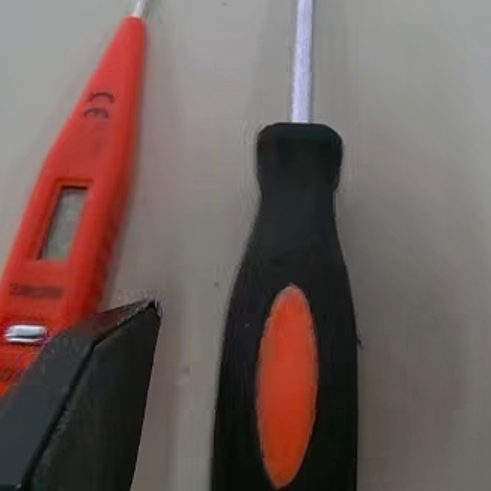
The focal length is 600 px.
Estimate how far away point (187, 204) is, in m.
0.12
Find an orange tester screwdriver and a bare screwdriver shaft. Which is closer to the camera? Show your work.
Orange tester screwdriver: pixel (60, 255), depth: about 10.8 cm
Bare screwdriver shaft: pixel (301, 94), depth: about 13.4 cm
Compare the depths: 10.8 < 13.4
Answer: orange tester screwdriver
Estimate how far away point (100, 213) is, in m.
0.11
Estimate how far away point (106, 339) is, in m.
0.08
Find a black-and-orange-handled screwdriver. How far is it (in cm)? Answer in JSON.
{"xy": [285, 431], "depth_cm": 8.9}
